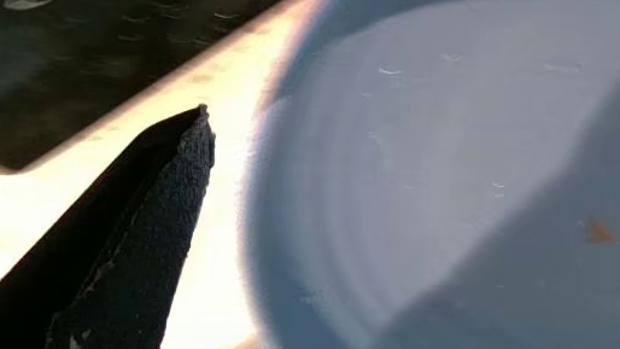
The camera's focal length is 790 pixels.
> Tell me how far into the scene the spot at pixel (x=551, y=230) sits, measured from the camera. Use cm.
18.5 centimetres.
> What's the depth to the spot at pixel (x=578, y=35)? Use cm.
14.8 centimetres.
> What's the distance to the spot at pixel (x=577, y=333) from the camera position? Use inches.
8.2 inches.
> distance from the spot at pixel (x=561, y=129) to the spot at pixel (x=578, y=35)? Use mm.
24 millimetres.
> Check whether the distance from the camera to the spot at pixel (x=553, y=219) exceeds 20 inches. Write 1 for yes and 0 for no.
0
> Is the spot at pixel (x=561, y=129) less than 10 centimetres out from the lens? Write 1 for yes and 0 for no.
0
